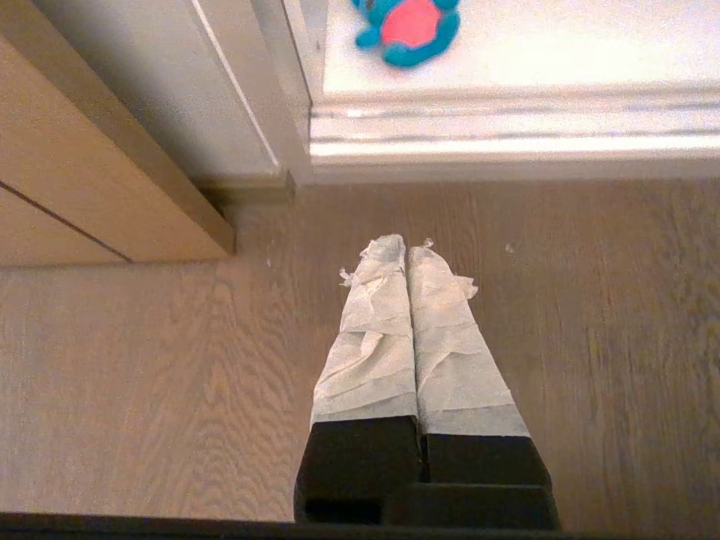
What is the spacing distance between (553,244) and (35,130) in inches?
24.22

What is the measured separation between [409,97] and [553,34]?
0.737 feet

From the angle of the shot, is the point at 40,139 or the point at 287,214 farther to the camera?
the point at 287,214

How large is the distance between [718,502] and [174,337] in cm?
72.2

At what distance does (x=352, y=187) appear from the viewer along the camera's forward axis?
73.6cm

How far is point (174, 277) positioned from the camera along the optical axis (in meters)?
0.711

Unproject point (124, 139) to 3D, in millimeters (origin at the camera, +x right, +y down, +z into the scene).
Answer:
(-208, -116, 428)

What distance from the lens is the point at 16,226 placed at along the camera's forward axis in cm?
57.3

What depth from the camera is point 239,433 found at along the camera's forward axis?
640 millimetres

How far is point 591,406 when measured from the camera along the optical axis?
0.620 metres

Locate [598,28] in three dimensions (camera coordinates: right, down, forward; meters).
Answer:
(0.337, -0.343, 0.694)

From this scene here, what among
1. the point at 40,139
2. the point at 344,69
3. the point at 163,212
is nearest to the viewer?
the point at 40,139

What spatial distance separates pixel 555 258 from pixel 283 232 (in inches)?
15.33

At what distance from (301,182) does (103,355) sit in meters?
0.379

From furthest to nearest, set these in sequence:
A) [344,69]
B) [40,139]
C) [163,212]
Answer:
[344,69], [163,212], [40,139]

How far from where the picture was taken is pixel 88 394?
67.2cm

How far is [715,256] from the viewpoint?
665mm

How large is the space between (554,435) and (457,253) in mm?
268

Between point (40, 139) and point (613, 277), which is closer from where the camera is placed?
point (40, 139)

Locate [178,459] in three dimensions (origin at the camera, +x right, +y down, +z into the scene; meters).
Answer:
(-0.241, 0.251, 0.637)

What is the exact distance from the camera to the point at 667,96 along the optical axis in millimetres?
664

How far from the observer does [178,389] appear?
66.3 cm

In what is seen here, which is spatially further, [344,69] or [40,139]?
[344,69]
